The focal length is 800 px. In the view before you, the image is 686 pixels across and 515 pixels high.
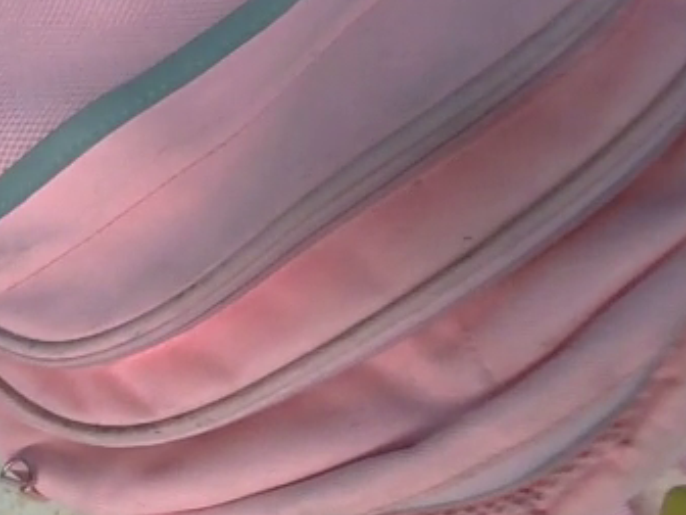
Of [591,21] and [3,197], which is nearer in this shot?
[591,21]

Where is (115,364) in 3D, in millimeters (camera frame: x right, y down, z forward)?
(-60, 28, 206)

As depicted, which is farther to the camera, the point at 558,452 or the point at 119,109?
the point at 119,109

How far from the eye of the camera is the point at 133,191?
203 mm

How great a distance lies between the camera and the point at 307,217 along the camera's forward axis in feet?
0.629

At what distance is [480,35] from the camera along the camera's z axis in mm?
187

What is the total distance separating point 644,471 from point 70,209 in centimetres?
15.7

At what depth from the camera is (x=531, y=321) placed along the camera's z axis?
0.186m

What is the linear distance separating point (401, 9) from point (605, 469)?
4.68 inches

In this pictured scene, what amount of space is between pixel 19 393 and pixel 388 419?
107 millimetres

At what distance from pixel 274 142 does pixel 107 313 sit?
2.43 inches

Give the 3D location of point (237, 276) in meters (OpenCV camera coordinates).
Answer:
(-0.026, 0.005, 0.193)

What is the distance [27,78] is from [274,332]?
4.00 inches

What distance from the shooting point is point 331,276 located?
0.193 meters

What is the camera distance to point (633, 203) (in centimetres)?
18.4

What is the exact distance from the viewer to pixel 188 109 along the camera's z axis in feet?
0.665

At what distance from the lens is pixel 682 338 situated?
0.188 meters

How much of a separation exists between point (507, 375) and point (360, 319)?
36mm

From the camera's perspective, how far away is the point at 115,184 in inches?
8.06

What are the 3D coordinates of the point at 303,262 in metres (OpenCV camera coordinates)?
(-0.010, 0.001, 0.194)
